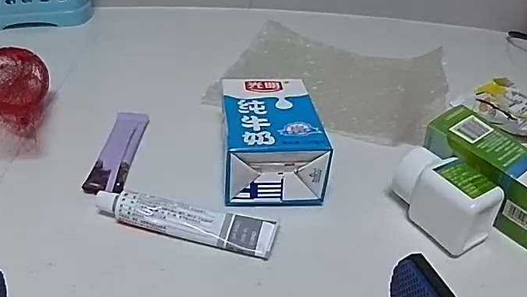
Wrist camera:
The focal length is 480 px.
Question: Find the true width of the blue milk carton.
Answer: 2.5 inches

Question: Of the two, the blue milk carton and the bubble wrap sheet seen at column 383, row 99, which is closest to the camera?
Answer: the blue milk carton

